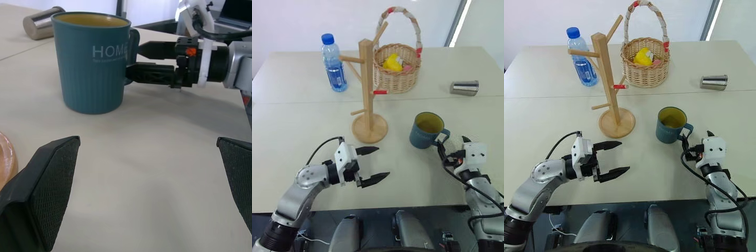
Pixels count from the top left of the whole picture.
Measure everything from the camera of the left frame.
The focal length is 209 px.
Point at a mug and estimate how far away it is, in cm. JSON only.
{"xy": [94, 62], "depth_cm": 19.9}
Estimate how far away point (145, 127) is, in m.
0.23
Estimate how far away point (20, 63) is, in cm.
33.3
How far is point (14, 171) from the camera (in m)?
0.16
